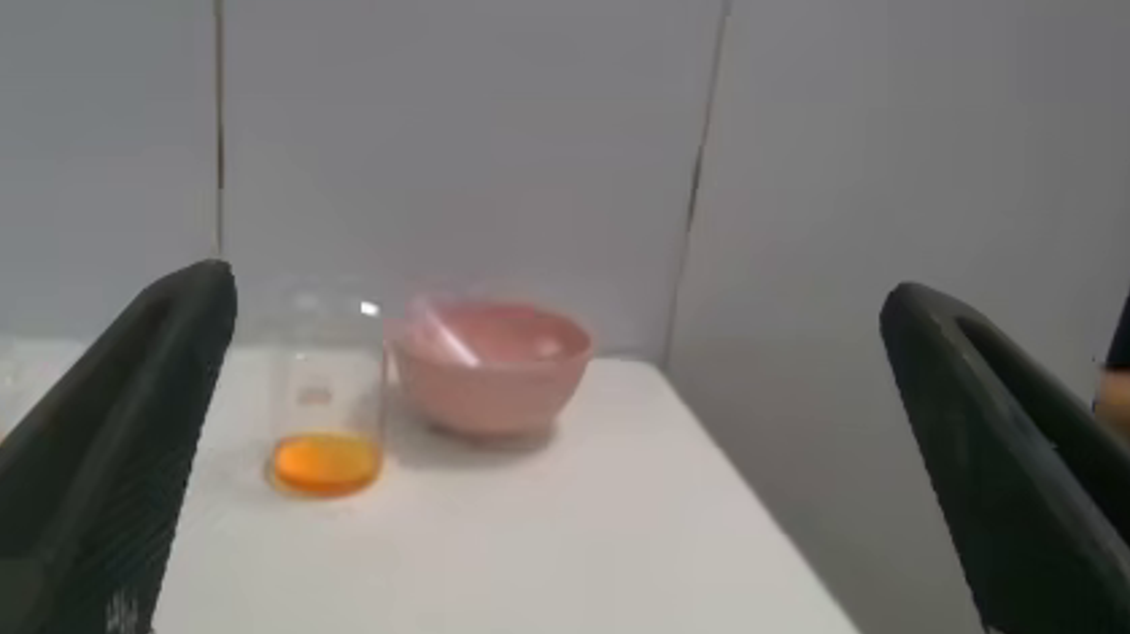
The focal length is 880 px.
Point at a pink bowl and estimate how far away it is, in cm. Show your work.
Location: (519, 384)
Opposite edges: (397, 368), (583, 368)
Size in the image = 583 - 397 = 186 px
Physical size ≈ 12.7 cm
Depth = focal length * physical size / size in the image = 880 * 12.7 / 186 = 60.1 cm
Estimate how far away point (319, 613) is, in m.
0.44
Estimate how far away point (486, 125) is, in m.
0.72
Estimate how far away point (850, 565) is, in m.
0.89
